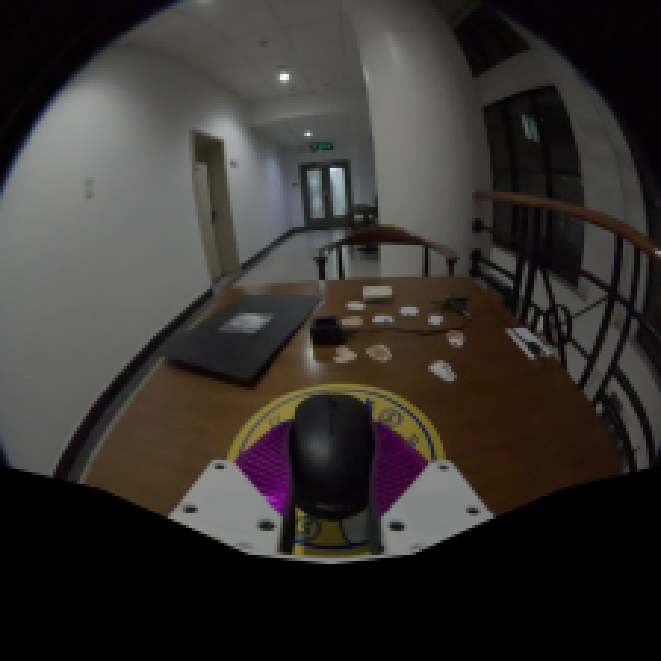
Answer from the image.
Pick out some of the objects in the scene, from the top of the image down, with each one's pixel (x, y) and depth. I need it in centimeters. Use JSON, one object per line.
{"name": "wooden chair", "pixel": [388, 234], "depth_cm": 127.4}
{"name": "white box", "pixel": [370, 293], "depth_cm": 57.1}
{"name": "small black box", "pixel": [326, 329], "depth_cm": 41.3}
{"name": "black laptop", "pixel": [240, 340], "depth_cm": 43.0}
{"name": "white sticker", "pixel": [444, 370], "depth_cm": 33.9}
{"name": "yellow round mat", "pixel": [314, 535], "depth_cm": 16.0}

